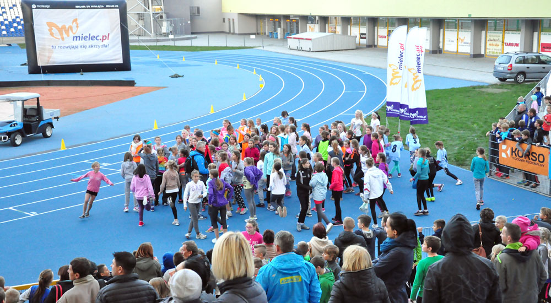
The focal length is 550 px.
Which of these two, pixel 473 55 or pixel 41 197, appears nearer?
pixel 41 197

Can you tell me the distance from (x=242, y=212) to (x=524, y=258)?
9.28m

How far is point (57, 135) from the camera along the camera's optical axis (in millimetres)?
25172

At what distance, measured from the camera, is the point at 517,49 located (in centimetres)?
4238

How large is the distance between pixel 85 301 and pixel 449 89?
97.0 ft

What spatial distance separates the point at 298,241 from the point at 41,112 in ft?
53.9

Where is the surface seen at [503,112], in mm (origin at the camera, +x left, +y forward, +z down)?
(-10515, 25203, -1788)

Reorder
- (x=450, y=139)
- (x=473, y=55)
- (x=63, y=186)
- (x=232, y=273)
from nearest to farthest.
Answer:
(x=232, y=273) → (x=63, y=186) → (x=450, y=139) → (x=473, y=55)

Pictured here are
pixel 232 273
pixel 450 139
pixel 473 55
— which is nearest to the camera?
pixel 232 273

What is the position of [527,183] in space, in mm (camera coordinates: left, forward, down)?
(-7373, 16047, 945)

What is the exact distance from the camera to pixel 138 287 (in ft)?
18.1

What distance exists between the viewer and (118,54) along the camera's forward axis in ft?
148

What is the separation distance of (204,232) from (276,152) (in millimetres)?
2842

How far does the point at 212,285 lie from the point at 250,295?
199 cm

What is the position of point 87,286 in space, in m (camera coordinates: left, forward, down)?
(2.12, 6.18, 1.53)

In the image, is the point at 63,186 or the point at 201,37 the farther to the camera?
the point at 201,37

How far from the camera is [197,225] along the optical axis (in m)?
12.9

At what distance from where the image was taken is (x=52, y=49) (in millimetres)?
42812

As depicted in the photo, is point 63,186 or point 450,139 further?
point 450,139

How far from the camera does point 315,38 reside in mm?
56438

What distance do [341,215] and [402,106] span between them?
258 inches

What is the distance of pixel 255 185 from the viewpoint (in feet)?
45.8

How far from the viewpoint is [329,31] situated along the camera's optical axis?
67.0 m
